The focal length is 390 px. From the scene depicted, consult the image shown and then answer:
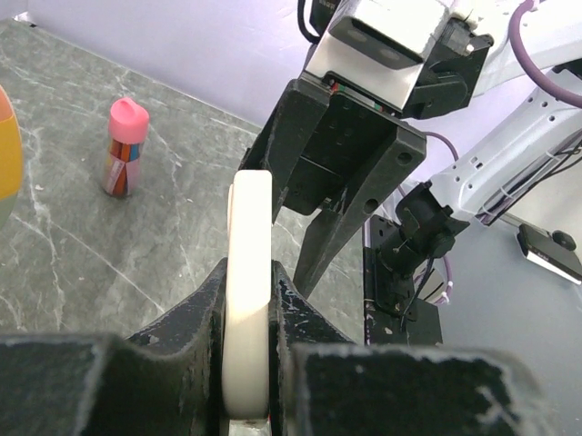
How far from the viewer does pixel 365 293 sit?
22.54 inches

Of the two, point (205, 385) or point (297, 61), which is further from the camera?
point (297, 61)

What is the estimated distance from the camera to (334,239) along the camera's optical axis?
0.231 metres

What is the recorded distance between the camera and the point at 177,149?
0.614m

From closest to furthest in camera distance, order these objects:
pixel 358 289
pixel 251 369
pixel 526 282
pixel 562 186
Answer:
pixel 251 369 < pixel 358 289 < pixel 526 282 < pixel 562 186

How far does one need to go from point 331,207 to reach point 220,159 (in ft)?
1.401

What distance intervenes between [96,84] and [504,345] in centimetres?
78.6

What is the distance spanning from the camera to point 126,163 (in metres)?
0.463

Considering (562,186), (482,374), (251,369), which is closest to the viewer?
(482,374)

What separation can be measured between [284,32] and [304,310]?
693mm

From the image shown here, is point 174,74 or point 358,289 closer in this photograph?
point 358,289

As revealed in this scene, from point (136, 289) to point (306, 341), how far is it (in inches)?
15.63

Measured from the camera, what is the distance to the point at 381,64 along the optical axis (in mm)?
205

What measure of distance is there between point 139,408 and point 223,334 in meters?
0.050

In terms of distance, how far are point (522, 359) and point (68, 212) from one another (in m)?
0.687

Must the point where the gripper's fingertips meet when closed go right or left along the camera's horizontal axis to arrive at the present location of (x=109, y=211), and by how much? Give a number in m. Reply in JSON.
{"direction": "left", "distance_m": 0.214}

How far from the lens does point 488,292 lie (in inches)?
27.64

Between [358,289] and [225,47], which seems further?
[225,47]

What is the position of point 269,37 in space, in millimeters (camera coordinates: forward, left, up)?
(701, 39, 323)

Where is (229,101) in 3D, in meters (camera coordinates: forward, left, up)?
(0.789, 0.125, 0.236)

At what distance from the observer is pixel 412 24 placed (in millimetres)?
169

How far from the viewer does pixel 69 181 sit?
1.597 ft

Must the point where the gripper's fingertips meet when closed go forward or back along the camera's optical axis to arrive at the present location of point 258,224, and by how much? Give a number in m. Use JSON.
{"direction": "back", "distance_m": 0.036}

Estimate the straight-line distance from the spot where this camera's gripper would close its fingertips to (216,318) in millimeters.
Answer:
59

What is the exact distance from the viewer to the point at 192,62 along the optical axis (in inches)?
29.33

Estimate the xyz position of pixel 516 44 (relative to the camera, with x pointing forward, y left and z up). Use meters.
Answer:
(0.316, -0.177, 0.136)

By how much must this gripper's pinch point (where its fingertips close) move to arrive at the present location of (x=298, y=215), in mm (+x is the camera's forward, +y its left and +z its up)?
(481, -26, 22)
